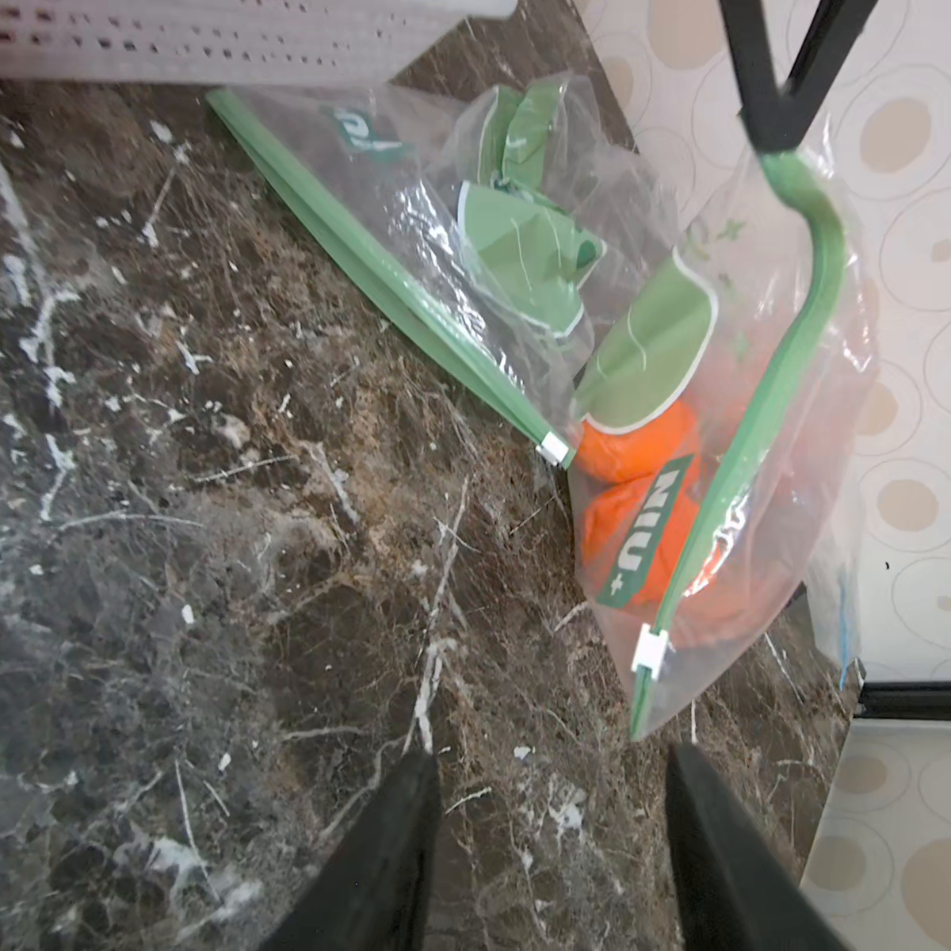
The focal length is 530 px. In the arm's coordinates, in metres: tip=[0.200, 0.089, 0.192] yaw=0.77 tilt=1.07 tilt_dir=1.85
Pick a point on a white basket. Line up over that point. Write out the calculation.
White basket: at (116, 41)
Where the gripper would land: (263, 746)
Error right in the image ≈ -0.124 m
Error up in the image ≈ 0.254 m
Image right, in the arm's axes = (cos(yaw), sin(yaw)) = (cos(0.77), sin(0.77)) = (0.718, 0.696)
Image up, in the arm's axes = (-sin(yaw), cos(yaw)) = (-0.696, 0.718)
Move = error right · image right + error up · image up = -0.124 · (0.718, 0.696) + 0.254 · (-0.696, 0.718) = (-0.266, 0.096) m
Target = tip + move = (0.200, 0.089) + (-0.266, 0.096) = (-0.066, 0.185) m
Distance to move = √((-0.266)² + 0.096²) = 0.283 m
Lined up before the move (within 0.02 m)? 0.283 ≥ 0.02, so no
